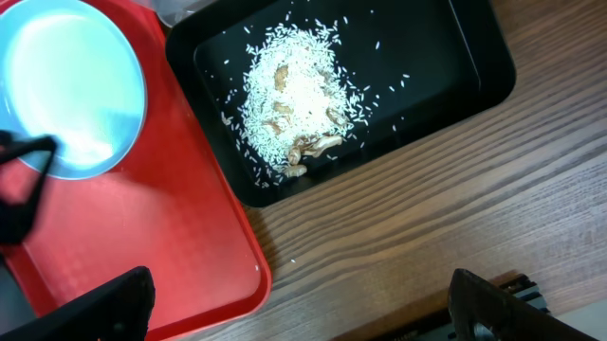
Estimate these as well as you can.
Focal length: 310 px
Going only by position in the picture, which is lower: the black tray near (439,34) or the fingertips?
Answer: the fingertips
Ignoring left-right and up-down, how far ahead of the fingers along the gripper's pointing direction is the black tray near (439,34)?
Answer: 244 mm
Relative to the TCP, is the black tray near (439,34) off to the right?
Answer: yes
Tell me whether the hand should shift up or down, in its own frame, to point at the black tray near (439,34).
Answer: up
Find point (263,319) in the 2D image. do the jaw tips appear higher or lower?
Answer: higher
